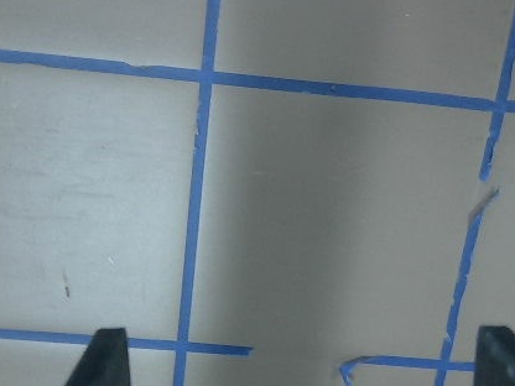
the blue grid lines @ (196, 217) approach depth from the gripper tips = 32.0 cm.
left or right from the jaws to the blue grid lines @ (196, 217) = Left.
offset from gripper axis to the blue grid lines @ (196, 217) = 7.1 cm to the left; 4.0 cm down.
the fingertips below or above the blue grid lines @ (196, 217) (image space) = Below.
